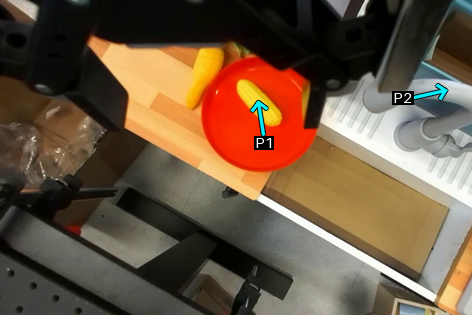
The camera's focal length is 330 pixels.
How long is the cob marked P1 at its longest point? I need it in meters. 0.096
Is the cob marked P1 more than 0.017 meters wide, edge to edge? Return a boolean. True
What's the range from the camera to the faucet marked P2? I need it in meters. 0.363
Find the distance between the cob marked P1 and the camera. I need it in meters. 0.514
